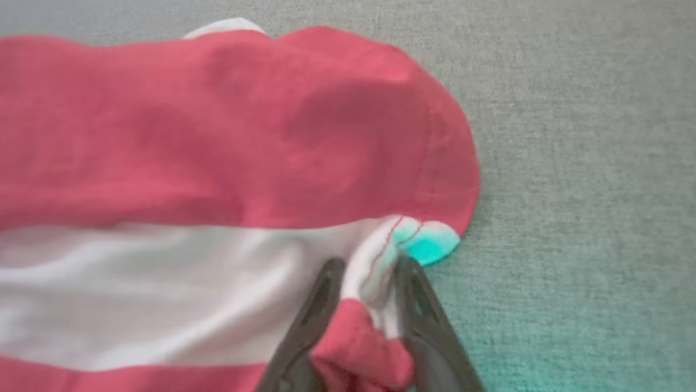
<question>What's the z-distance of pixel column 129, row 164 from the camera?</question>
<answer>Approximately 0.087 m</answer>
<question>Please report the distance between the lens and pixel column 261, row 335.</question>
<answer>Approximately 0.083 m</answer>
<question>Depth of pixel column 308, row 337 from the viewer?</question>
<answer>Approximately 0.073 m</answer>
